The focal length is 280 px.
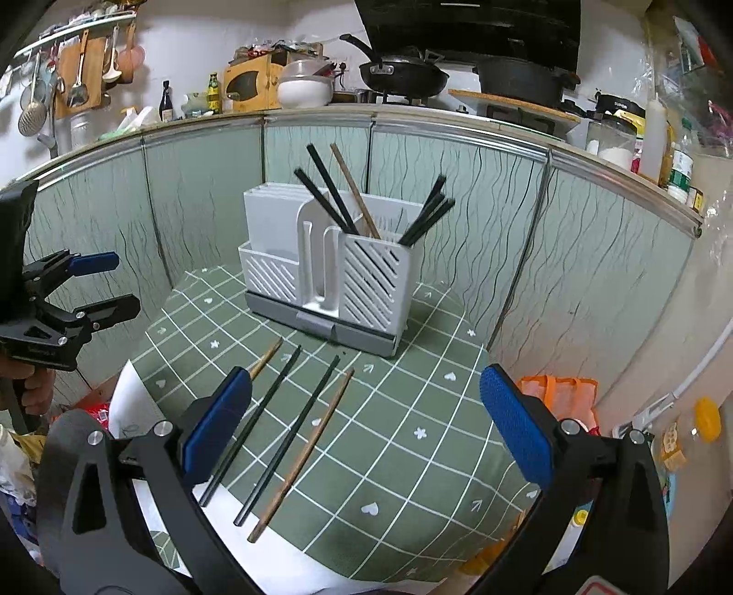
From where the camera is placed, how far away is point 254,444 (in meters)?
0.251

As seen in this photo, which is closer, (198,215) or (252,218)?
(252,218)

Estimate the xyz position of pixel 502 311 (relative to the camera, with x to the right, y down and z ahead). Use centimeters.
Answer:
(36.7, 4.8, 67.7)

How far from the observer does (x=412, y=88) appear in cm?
75.3

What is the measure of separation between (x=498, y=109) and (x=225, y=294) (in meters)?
0.937

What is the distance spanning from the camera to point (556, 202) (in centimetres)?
48.1

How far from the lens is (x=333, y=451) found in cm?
25.5

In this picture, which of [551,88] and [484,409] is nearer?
[484,409]

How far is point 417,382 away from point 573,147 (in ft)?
1.873

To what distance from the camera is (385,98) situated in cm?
79.2

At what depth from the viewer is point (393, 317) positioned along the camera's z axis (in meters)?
0.335

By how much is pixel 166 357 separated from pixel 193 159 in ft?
2.177

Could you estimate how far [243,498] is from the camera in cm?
19.9

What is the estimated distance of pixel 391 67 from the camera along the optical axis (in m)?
0.679

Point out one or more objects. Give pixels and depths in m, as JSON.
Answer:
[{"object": "mat", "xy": [390, 440], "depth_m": 0.271}]

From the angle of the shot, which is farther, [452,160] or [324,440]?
[452,160]

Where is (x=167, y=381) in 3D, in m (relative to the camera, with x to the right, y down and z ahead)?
(-0.258, 0.117, 0.294)

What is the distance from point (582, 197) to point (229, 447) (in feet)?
2.417
